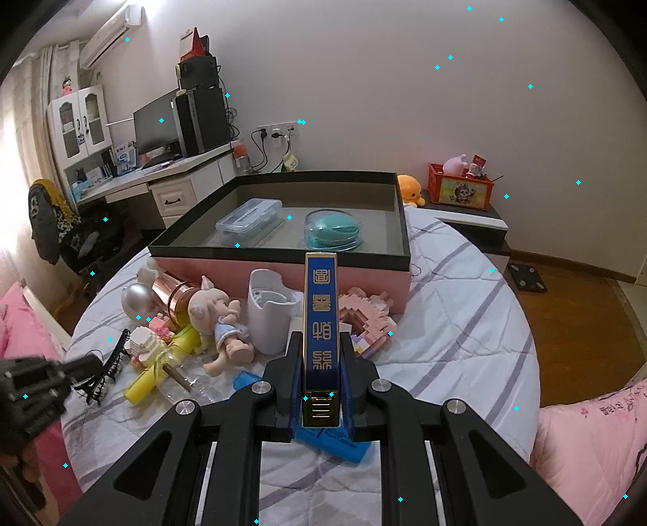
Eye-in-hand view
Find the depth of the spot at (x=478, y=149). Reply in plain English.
The camera depth at the spot at (x=478, y=149) is 1.032 metres.

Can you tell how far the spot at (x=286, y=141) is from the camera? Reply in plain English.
Measured from the camera, the spot at (x=286, y=141) is 1.269 metres away.

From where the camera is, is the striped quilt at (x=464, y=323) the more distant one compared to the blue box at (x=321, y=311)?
yes

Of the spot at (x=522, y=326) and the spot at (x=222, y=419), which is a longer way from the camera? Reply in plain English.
When the spot at (x=522, y=326) and the spot at (x=222, y=419) are compared by camera distance, the farther is the spot at (x=522, y=326).

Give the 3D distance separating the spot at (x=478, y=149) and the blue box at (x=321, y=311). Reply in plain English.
The distance separating the spot at (x=478, y=149) and the blue box at (x=321, y=311) is roughly 1.468 metres.

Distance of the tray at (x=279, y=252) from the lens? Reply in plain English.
From the viewpoint of this photo, the tray at (x=279, y=252) is 0.201 metres away.

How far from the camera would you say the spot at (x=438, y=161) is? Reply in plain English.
In camera coordinates, the spot at (x=438, y=161) has a depth of 1.154 metres.

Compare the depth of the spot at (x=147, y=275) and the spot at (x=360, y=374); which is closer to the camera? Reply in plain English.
Of the spot at (x=147, y=275) and the spot at (x=360, y=374), the camera is closer to the spot at (x=360, y=374).

